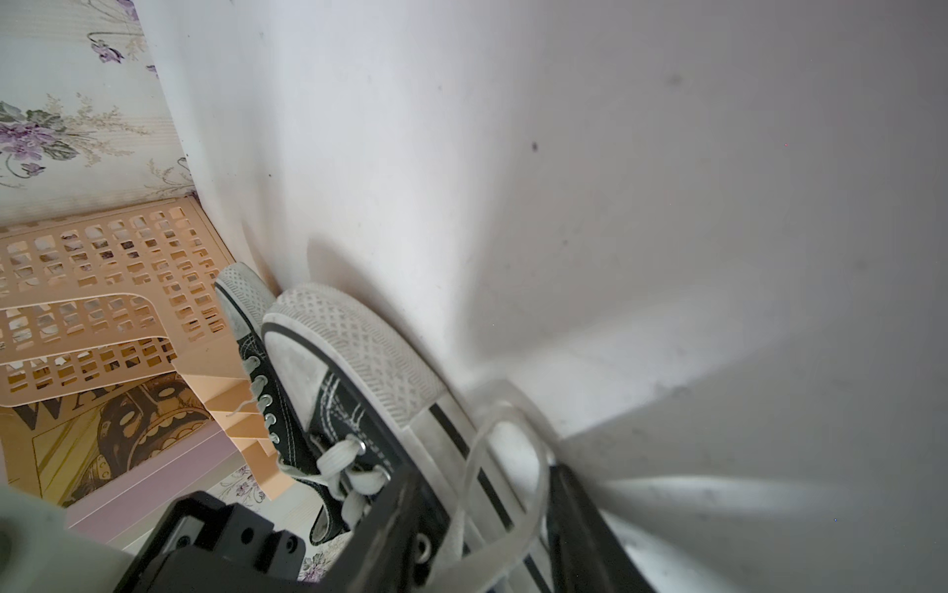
Prompt: Estimate the distance from the camera to the shoe located at (367, 396).
Response: 120 mm

Prompt: How far is the shoe located at (367, 396) displaced vertically from the end effector's aim, in the end effector frame?
Response: Up 4 mm

Prompt: left shift needed to align gripper with the shoe located at (367, 396)? (yes/no)
Response: Yes

